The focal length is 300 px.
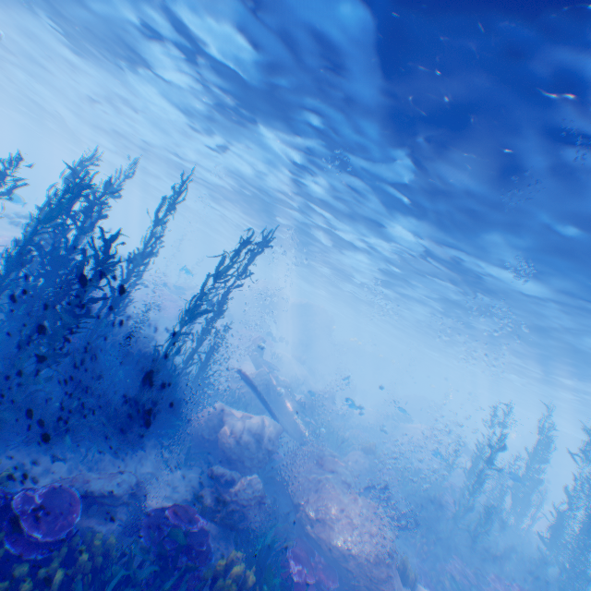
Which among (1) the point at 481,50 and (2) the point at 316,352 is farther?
(2) the point at 316,352

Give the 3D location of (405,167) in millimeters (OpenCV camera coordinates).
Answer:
(4041, -4683, 10820)

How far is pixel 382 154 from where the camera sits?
1081 cm

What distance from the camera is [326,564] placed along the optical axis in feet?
27.5

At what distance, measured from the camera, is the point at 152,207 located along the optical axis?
208 ft

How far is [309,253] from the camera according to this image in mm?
29969

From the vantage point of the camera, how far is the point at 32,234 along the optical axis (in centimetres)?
766

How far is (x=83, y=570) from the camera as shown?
518 centimetres

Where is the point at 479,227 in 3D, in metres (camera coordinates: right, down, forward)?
(7.38, -2.72, 11.84)

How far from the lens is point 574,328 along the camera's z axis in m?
15.5

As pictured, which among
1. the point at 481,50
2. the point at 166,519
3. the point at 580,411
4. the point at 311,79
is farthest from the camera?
the point at 580,411

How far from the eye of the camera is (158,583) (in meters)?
5.62

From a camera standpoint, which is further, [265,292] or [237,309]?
[265,292]

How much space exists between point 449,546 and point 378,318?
33757 millimetres

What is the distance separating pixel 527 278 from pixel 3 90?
52.7 meters

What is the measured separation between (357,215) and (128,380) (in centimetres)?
1357

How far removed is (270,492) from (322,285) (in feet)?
112

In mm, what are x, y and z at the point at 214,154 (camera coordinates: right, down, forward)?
(-5187, -9040, 18969)

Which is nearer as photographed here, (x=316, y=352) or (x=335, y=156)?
(x=335, y=156)

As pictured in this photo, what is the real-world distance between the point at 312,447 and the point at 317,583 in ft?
15.3

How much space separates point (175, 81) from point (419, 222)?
12.9 metres

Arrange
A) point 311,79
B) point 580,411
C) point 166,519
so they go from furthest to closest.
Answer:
point 580,411
point 311,79
point 166,519

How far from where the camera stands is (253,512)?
8383mm
